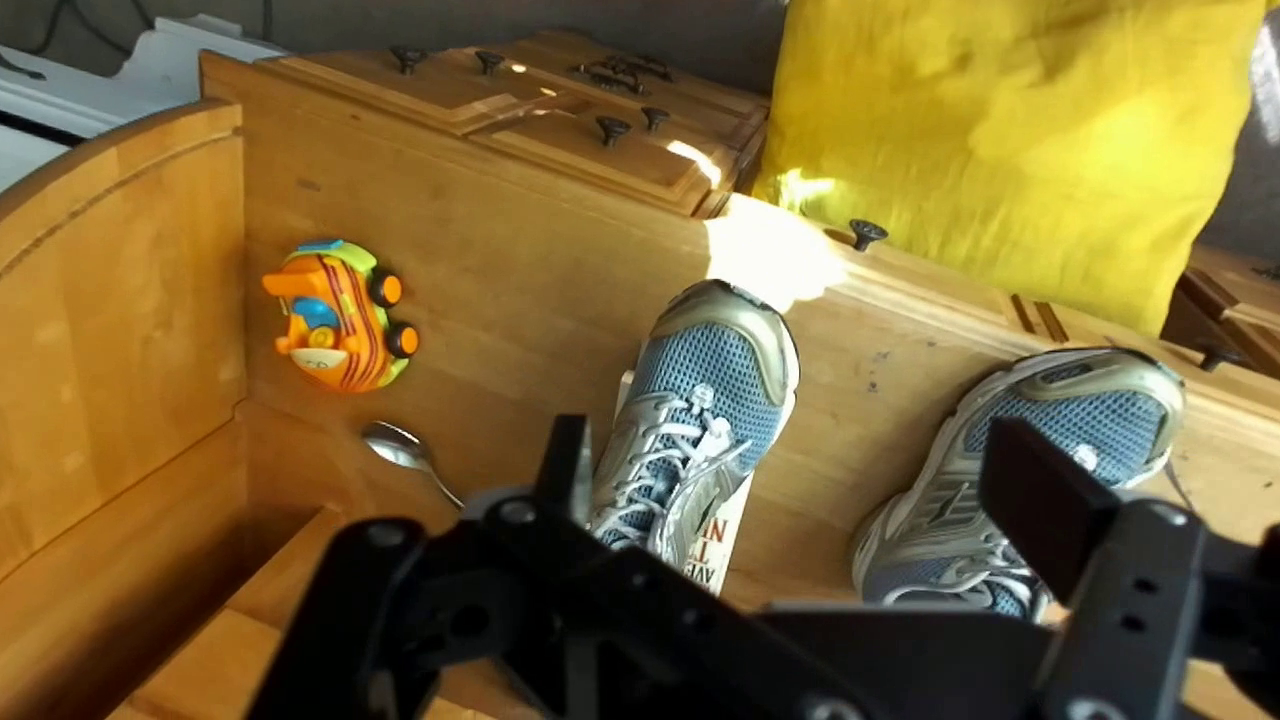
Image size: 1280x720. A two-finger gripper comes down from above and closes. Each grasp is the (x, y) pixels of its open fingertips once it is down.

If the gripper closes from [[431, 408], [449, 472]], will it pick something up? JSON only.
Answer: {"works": false, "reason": "misses"}

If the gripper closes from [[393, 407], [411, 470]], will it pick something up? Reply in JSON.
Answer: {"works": true}

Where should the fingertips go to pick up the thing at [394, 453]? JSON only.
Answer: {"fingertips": [[393, 401], [399, 470]]}

